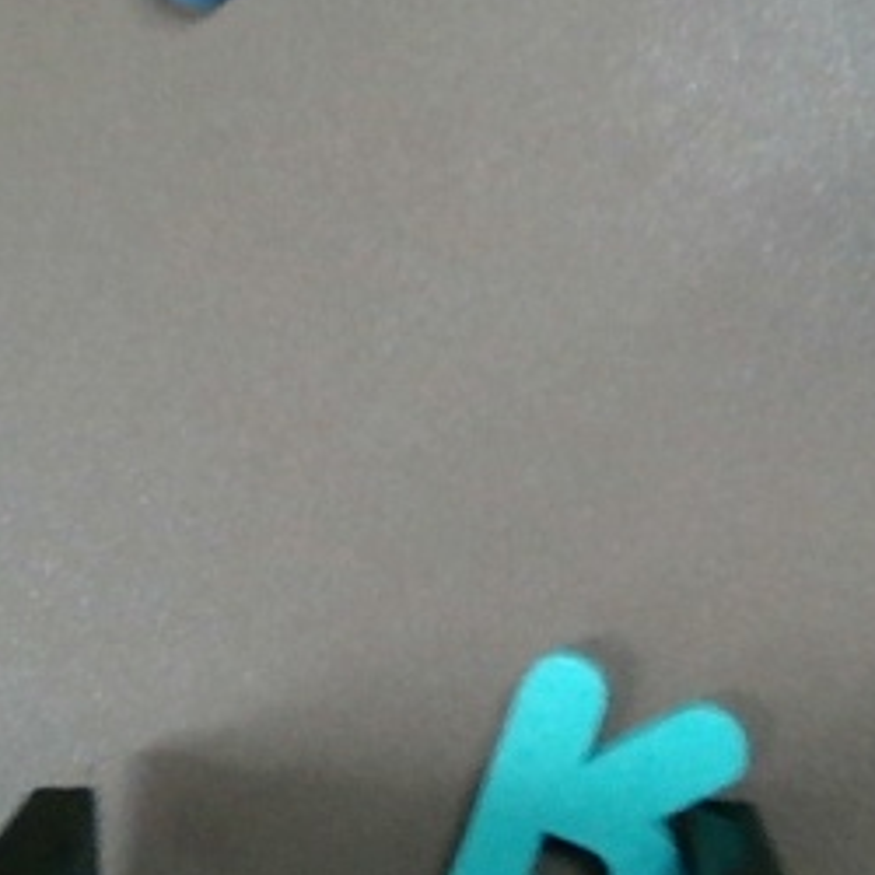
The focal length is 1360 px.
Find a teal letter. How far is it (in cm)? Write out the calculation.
Position in the image: (579, 827)
Opposite edges: (481, 789), (681, 864)
Size in the image = sqrt((681 - 481)^2 + (864 - 789)^2) = 214 px
True size ≈ 2.3 cm
Depth = focal length * true size / size in the image = 1360 * 2.3 / 214 = 14.6 cm
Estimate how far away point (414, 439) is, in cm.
15.7
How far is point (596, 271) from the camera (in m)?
0.156
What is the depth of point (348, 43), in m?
0.160
